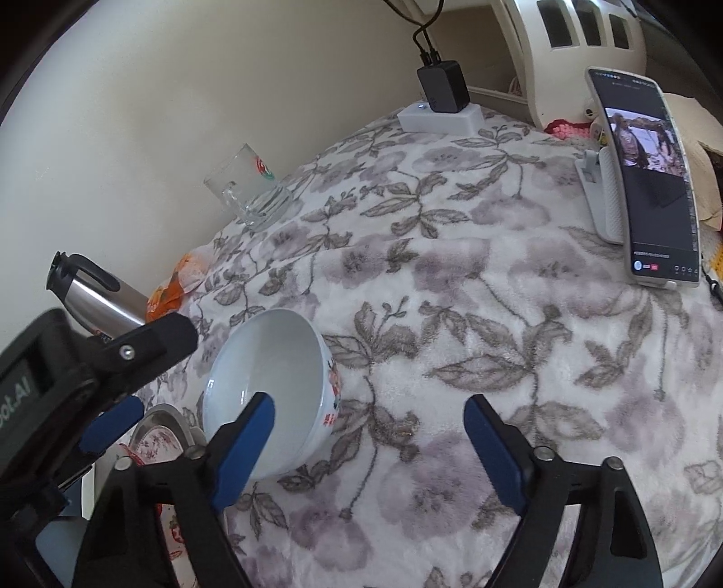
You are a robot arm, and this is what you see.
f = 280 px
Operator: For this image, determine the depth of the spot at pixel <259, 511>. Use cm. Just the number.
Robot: 17.1
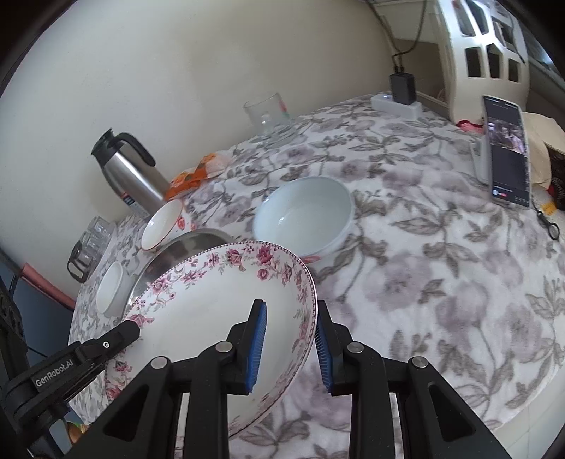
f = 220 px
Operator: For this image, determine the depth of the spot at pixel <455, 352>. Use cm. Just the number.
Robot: 13.9
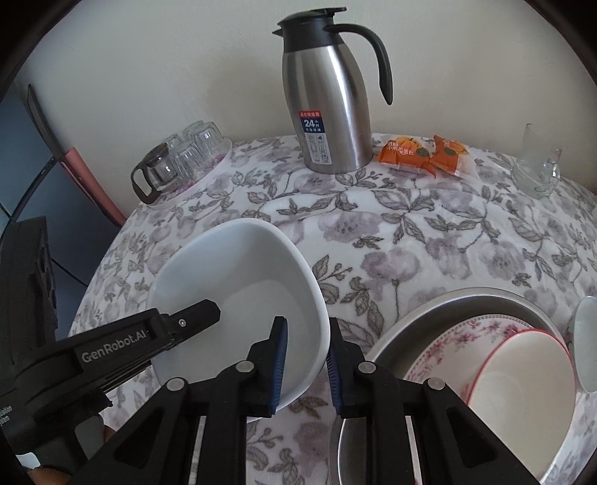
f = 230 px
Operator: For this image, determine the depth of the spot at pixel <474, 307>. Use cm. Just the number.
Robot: 14.7
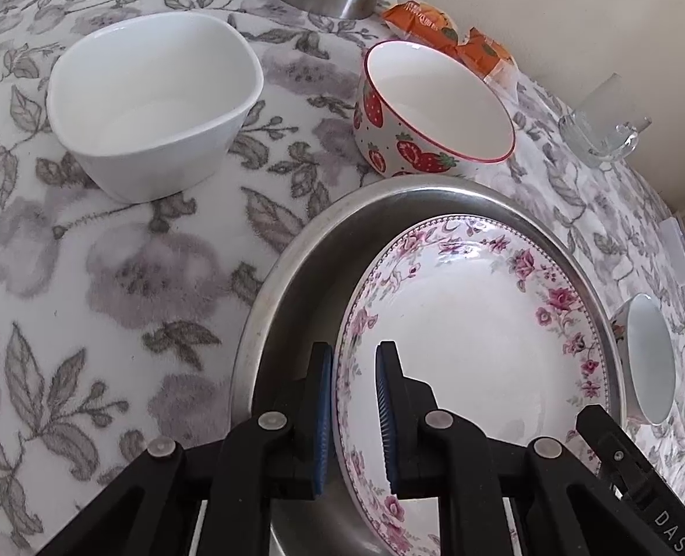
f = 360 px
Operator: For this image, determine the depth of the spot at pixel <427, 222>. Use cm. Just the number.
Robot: 16.3
